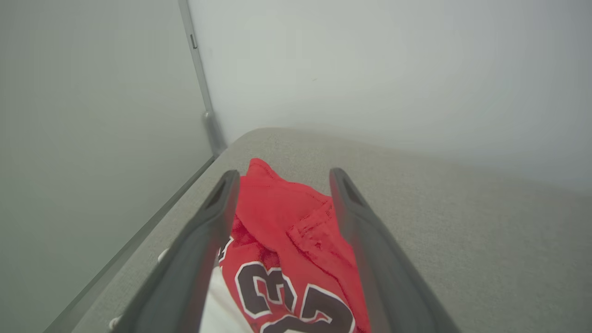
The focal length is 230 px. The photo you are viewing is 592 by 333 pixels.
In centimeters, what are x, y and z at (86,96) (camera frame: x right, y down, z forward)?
(-40.3, -12.0, 42.3)

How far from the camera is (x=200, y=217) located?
7.8 centimetres

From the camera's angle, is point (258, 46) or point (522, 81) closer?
point (522, 81)

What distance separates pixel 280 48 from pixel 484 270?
571 millimetres

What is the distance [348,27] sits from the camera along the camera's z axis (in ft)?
1.58

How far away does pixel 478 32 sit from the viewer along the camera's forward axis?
405mm

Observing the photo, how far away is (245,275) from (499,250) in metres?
0.30

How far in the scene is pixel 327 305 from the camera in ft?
0.60

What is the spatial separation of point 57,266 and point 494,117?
98.4 centimetres

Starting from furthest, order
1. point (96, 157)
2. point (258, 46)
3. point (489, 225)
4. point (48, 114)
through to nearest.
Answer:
point (258, 46) > point (96, 157) > point (48, 114) > point (489, 225)

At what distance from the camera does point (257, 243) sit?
0.22 meters

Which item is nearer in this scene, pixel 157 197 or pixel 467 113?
pixel 467 113

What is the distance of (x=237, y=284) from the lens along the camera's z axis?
0.19m

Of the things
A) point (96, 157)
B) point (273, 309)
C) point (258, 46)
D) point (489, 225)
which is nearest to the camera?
point (273, 309)

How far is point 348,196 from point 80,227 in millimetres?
635

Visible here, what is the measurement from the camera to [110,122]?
478mm

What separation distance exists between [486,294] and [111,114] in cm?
68.9

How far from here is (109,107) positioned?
0.47 m

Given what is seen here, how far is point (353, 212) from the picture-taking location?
0.08 meters

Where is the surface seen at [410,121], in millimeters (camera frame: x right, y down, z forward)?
(284, -91, 553)

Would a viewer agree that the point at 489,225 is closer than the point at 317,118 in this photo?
Yes

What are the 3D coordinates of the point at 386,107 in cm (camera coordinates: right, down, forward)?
(22.5, -12.7, 55.2)

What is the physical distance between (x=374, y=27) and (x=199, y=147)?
0.62 m
